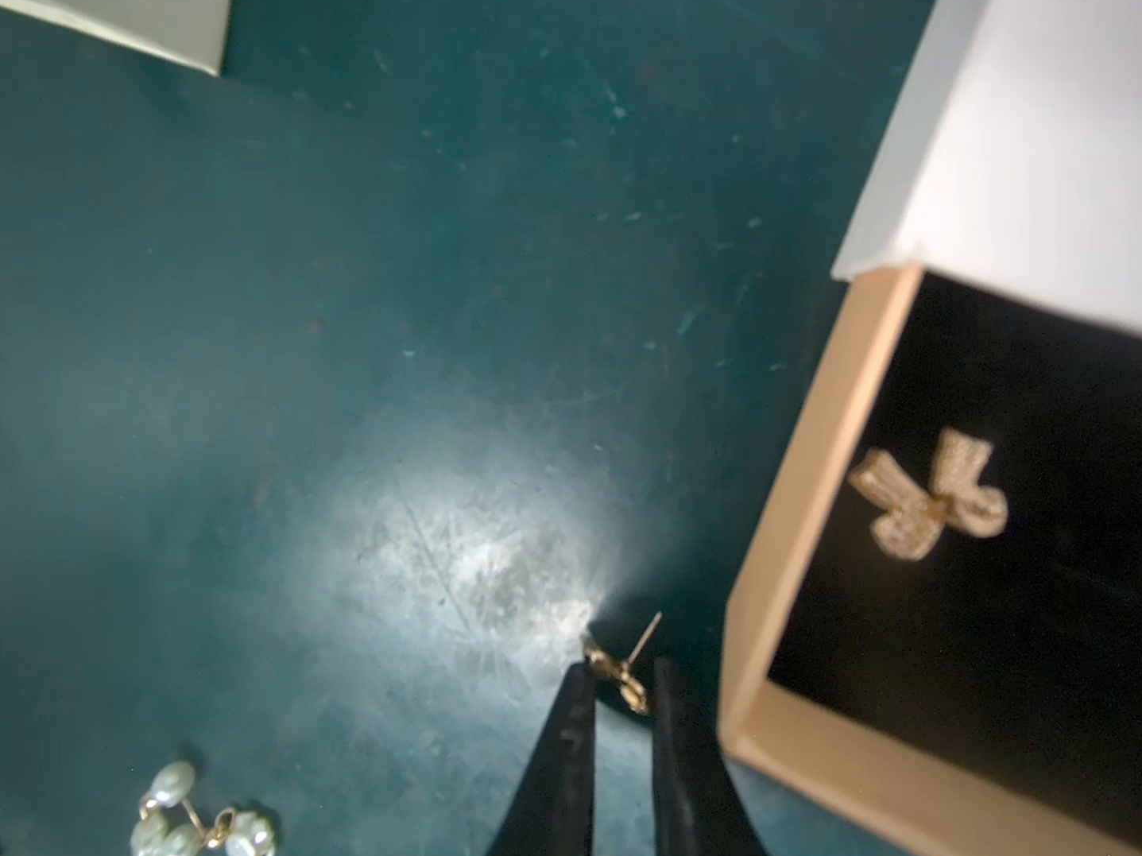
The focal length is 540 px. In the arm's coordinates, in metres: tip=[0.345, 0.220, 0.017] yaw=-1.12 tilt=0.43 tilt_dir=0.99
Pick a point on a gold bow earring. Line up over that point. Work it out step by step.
Gold bow earring: pixel (981, 520)
Spot straight below the gripper: (635, 678)
Gap right in the picture ≈ 0.054 m
Gap up in the picture ≈ 0.035 m
Picture right, in the arm's axes = (cos(yaw), sin(yaw)) = (cos(-1.12), sin(-1.12)) = (0.436, -0.900)
Picture up, in the arm's axes = (-sin(yaw), cos(yaw)) = (0.900, 0.436)
Move = gap right * picture right + gap up * picture up = 0.054 * (0.436, -0.900) + 0.035 * (0.900, 0.436) = (0.055, -0.033) m
New position = tip + move = (0.345, 0.220) + (0.055, -0.033) = (0.400, 0.187) m
Length of the move = sqrt(0.055^2 + (-0.033)^2) = 0.064 m
Lined up already (within 0.02 m)? 0.064 >= 0.02, so no
